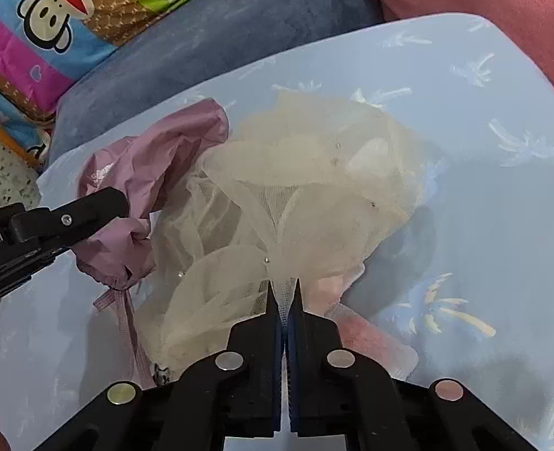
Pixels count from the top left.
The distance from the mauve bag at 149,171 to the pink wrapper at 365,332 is 14.1 cm.
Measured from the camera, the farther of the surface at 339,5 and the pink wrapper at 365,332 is the surface at 339,5.
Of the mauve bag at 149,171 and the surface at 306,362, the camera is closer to the surface at 306,362.
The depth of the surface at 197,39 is 54.3 cm.
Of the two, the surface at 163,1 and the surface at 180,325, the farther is the surface at 163,1.
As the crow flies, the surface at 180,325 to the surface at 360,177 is 11.6 cm.
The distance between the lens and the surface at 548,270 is 13.6 cm.
